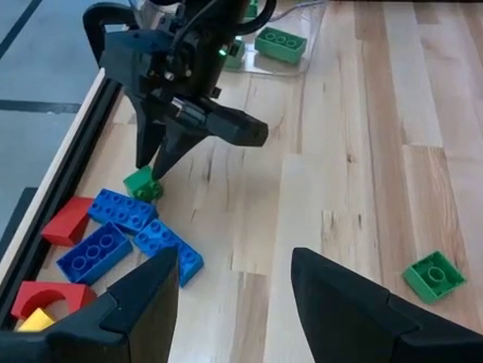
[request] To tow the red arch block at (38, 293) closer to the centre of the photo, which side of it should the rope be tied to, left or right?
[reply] right
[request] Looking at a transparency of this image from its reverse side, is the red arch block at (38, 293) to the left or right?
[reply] right
